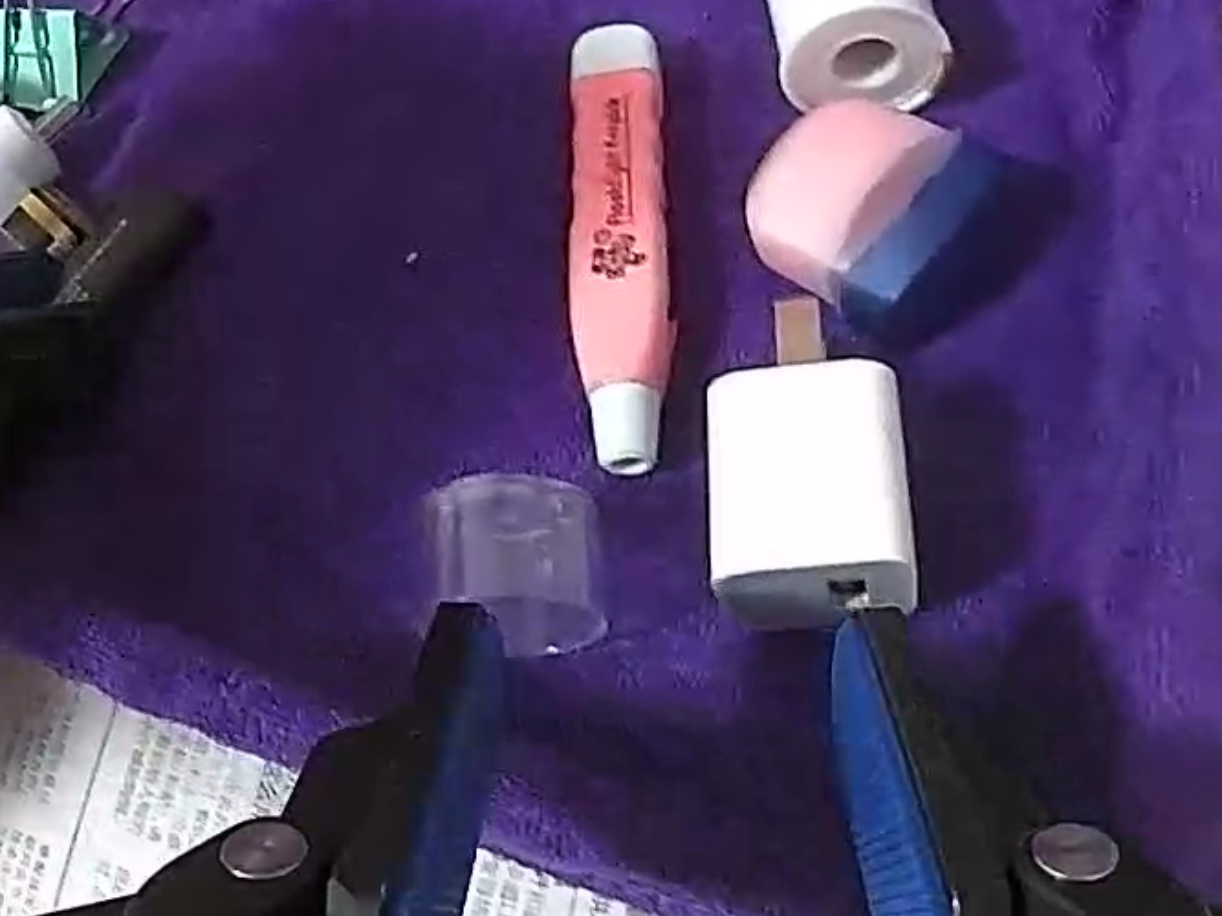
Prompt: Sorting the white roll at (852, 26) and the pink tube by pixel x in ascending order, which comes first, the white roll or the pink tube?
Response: The pink tube

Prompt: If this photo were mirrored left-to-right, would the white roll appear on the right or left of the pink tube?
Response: Left

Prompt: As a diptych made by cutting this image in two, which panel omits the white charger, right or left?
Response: Left

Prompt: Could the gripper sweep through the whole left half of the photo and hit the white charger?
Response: No

